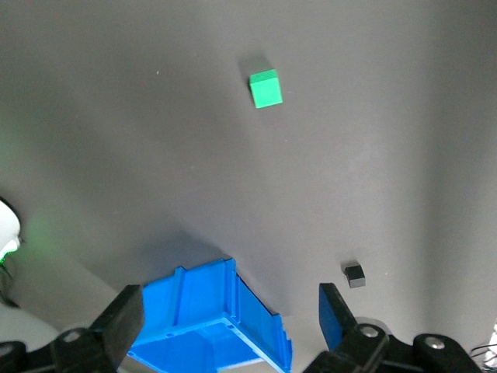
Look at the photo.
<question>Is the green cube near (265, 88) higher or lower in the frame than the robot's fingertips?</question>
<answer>Higher.</answer>
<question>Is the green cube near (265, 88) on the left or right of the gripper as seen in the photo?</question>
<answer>Right.</answer>
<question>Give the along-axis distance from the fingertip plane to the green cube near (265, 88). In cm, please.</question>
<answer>24.0cm.</answer>
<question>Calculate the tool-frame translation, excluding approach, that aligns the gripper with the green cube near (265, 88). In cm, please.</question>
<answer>Right: 2.8cm, then up: 17.3cm.</answer>
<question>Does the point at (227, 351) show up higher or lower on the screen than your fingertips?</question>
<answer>Lower.</answer>
